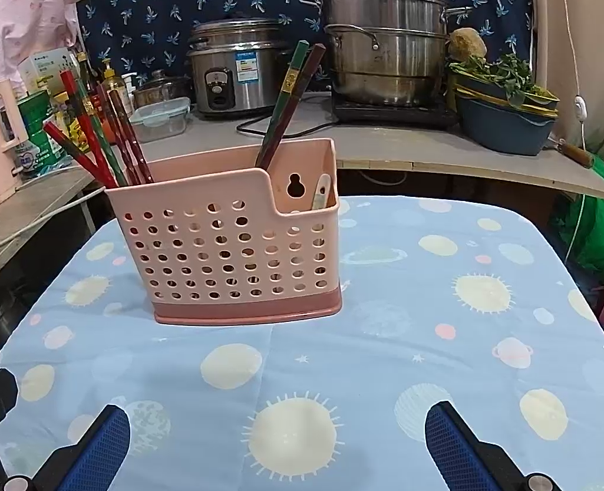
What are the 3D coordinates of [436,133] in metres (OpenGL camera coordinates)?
(0.292, 0.252, -0.738)

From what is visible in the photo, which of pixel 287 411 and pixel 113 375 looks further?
pixel 113 375

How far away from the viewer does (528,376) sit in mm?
250

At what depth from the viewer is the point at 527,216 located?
0.719 m

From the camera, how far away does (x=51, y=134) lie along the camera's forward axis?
223 millimetres

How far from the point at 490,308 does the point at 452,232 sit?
146 mm

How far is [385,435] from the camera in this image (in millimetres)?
224

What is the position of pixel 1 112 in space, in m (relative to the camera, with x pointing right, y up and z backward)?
(-0.617, 0.321, -0.541)

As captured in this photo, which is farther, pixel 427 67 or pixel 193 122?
pixel 193 122

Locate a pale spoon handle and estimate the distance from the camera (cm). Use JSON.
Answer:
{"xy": [321, 191], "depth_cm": 32.6}

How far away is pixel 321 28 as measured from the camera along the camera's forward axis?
98.0 cm

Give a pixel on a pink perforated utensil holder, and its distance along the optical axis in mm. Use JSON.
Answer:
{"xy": [231, 241], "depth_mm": 286}

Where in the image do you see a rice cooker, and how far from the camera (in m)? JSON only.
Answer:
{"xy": [237, 68], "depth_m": 0.781}

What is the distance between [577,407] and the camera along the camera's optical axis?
217mm

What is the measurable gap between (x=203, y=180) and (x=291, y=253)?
92mm

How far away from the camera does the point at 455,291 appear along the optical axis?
0.347m

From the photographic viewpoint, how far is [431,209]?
0.497 m

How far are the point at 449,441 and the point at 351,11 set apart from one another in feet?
2.596

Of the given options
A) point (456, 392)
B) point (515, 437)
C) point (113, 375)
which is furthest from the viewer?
point (113, 375)

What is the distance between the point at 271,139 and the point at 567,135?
0.898 meters
